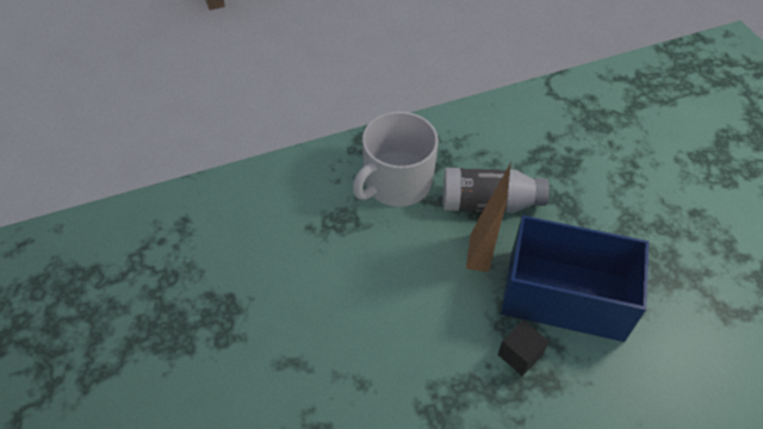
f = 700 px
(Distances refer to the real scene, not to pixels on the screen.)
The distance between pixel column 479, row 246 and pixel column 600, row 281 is 135 millimeters.
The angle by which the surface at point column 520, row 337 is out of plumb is 90°.
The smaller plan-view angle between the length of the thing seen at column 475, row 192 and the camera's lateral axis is 2°.
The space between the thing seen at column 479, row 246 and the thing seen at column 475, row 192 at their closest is 20 millimeters.
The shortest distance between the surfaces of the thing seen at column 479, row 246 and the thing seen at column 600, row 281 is 19 millimeters.
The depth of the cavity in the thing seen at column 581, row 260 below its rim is 64 millimeters.
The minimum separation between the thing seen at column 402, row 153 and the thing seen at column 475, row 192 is 11 millimeters.
